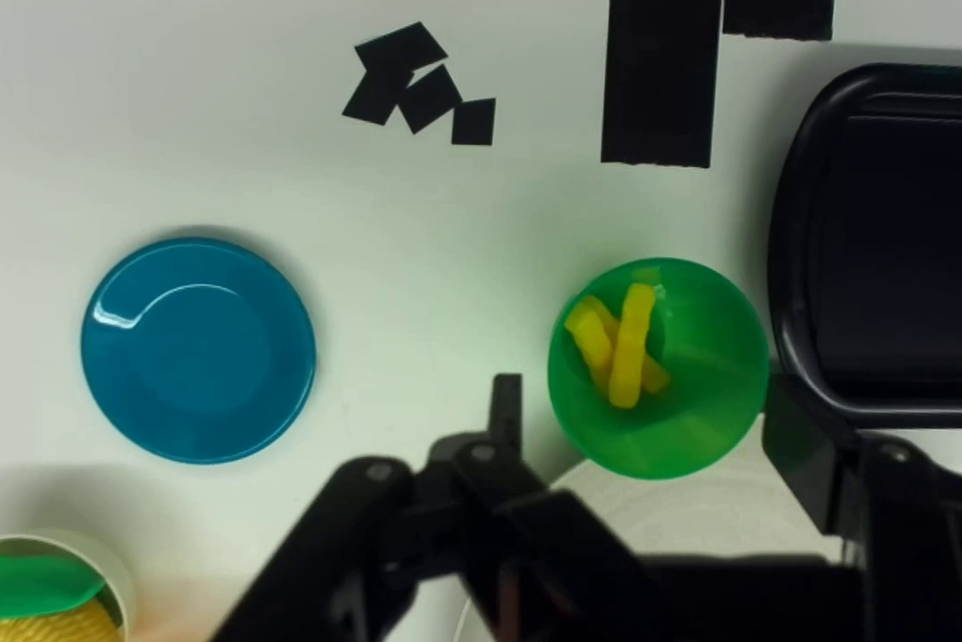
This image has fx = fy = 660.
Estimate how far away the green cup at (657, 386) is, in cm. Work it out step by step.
Actual size ≈ 7.8 cm
Opposite edges: (657, 259), (657, 479)
Apparent size = 479 − 259 = 220 px
Distance = focal length × actual size ÷ apparent size = 660 × 7.8 ÷ 220 = 23.4 cm
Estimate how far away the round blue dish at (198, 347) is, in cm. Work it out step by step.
Actual size ≈ 9.8 cm
Opposite edges: (82, 351), (315, 351)
Apparent size = 315 − 82 = 233 px
Distance = focal length × actual size ÷ apparent size = 660 × 9.8 ÷ 233 = 27.8 cm
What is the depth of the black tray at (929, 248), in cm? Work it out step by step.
Actual size ≈ 15.2 cm
Opposite edges: (929, 66), (929, 425)
Apparent size = 425 − 66 = 359 px
Distance = focal length × actual size ÷ apparent size = 660 × 15.2 ÷ 359 = 27.9 cm
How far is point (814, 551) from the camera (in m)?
0.318
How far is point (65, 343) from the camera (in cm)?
28.8
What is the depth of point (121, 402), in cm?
28.5
